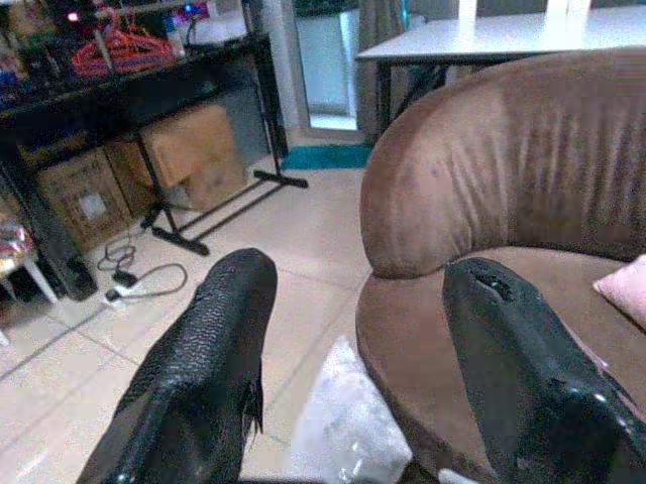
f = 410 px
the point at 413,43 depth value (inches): 46.5
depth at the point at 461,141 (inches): 32.3
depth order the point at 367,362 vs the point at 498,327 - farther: point at 367,362
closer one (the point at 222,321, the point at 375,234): point at 222,321
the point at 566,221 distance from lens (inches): 33.1
